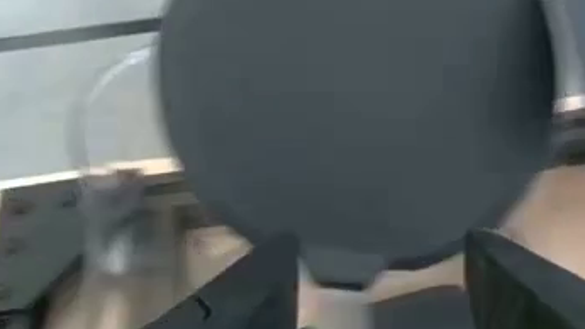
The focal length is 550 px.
Is point x=124, y=200 further away from the camera than point x=61, y=66? Format: JSON
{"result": false}
Could you estimate how far point x=378, y=256 is from the camera (inches)? Format: JSON
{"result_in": 6.4}
Distance from camera to point x=579, y=314: does it exceed 1 inch? Format: JSON
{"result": true}
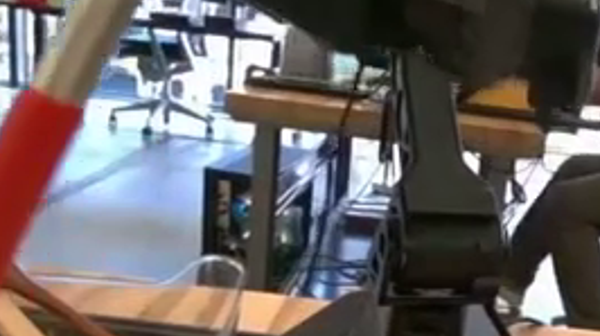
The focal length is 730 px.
Is point x=204, y=64 further away from the camera than point x=278, y=104? Format: JSON
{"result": true}
Could you estimate how far point x=337, y=273 is from the camera (inches)? Format: JSON
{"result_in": 99.5}
Distance from camera to point x=267, y=177: does it exceed 100 inches? Format: JSON
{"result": false}
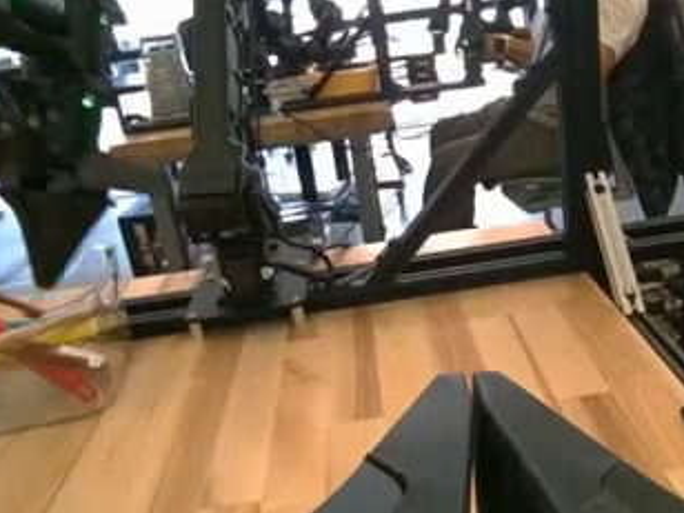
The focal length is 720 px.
Is point x=47, y=454 further away from the camera than point x=245, y=123? Format: JSON
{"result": false}
Could you estimate how far point x=463, y=169 is from the camera (inches)? Format: JSON
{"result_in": 28.2}
Distance from camera to point x=534, y=471: does it exceed 7 inches? Format: JSON
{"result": false}
